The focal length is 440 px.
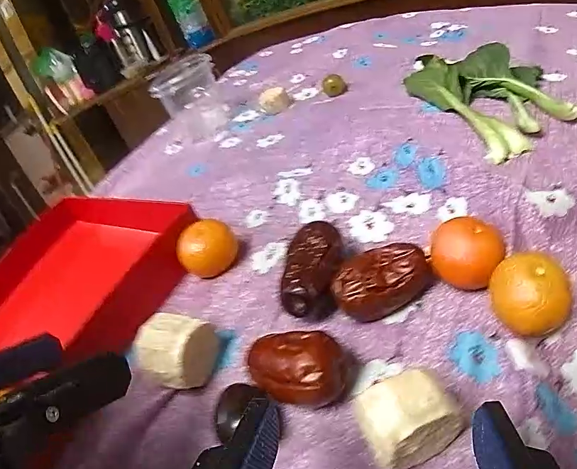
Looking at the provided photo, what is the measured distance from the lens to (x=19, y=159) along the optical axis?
3.794 m

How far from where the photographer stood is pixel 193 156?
45.4 cm

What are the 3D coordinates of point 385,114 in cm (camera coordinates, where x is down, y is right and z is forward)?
(-10.2, 7.7, 35.0)

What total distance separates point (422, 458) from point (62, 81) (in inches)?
84.31

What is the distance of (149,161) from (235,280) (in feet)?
1.021

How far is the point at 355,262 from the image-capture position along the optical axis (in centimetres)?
18.7

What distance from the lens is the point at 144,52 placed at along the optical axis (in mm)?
1727

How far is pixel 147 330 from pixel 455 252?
5.69 inches

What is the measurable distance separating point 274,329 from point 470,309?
93mm

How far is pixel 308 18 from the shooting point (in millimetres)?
1293

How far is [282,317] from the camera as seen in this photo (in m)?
0.212

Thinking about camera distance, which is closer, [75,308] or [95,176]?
[75,308]

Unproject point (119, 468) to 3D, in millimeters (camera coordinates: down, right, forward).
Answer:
(108, -88, 179)

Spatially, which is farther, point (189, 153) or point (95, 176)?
point (95, 176)

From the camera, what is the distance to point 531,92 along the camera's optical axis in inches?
10.92

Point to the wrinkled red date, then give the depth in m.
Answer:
(299, 368), 0.156 m

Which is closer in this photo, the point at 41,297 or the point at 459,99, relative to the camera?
the point at 459,99

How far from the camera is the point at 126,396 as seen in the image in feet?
0.705
